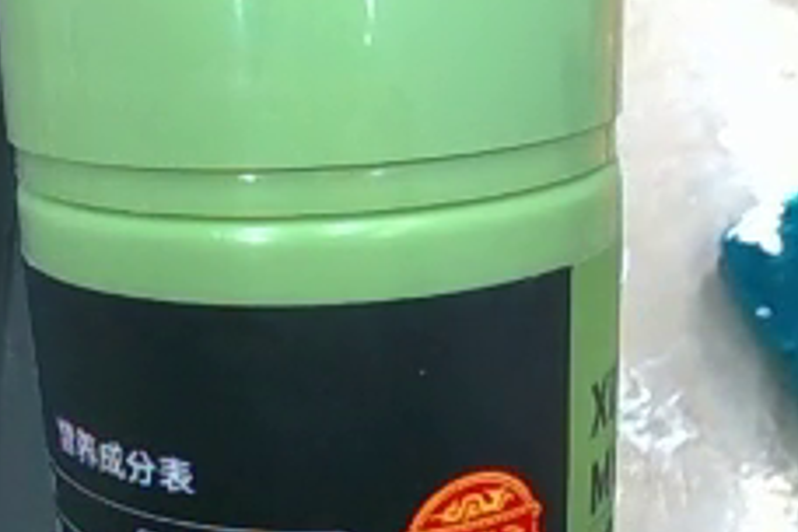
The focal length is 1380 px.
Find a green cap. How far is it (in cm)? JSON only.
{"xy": [362, 40], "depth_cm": 8.8}
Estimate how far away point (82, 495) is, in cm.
10.9
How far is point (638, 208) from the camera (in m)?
0.306
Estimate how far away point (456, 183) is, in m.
0.093
